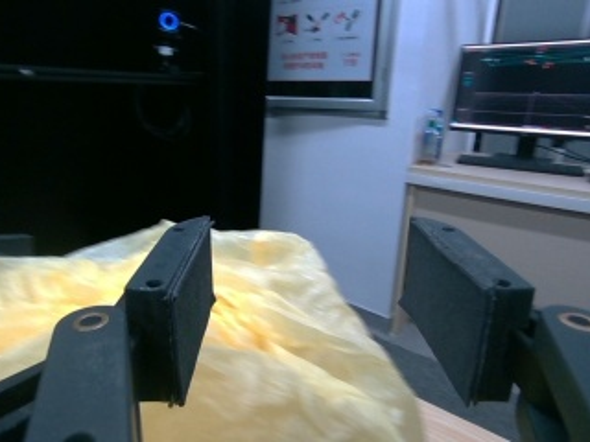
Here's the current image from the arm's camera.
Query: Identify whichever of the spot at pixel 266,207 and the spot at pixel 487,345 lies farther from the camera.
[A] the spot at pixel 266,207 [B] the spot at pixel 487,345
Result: A
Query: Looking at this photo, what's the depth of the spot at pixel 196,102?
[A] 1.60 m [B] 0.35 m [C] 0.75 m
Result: A
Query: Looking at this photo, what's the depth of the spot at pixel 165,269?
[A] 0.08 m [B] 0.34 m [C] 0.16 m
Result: A
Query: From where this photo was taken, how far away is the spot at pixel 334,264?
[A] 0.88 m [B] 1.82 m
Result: B
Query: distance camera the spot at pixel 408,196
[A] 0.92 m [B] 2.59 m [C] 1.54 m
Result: C
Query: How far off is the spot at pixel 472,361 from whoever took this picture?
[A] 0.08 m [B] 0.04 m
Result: A
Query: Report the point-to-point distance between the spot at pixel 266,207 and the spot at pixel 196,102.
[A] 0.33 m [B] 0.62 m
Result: B
